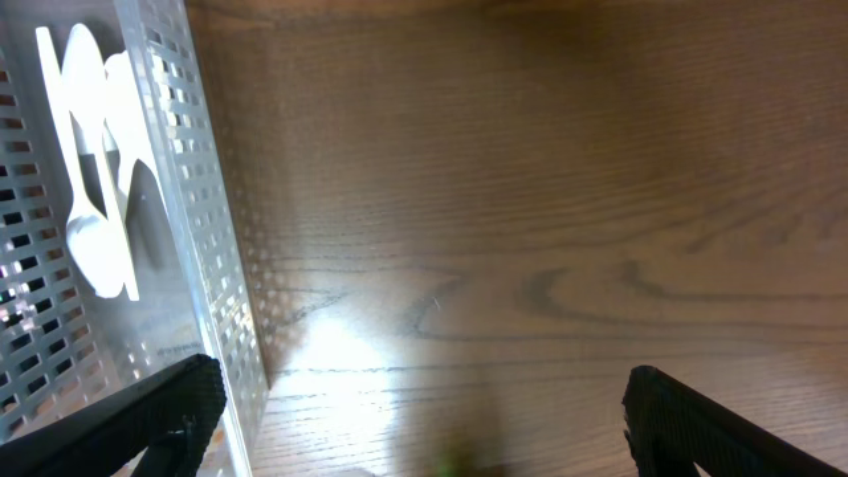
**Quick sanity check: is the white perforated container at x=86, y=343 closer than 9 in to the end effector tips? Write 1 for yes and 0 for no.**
0

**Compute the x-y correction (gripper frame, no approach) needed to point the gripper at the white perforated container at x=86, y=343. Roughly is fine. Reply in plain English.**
To line the gripper up with the white perforated container at x=86, y=343 in its own frame, it should move 22 cm left and 11 cm down.

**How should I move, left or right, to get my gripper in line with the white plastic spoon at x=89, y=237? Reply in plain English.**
In this image, the white plastic spoon at x=89, y=237 sits on the gripper's left.

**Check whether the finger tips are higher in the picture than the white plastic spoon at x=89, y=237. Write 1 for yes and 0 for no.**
0.

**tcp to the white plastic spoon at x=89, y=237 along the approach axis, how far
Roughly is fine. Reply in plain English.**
Counting only the direction the gripper points, the white plastic spoon at x=89, y=237 is ahead of the jaw tips by 17 cm.

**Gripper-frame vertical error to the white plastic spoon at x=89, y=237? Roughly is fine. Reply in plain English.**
The gripper's vertical error to the white plastic spoon at x=89, y=237, expressed in its own frame, is 4 cm down.

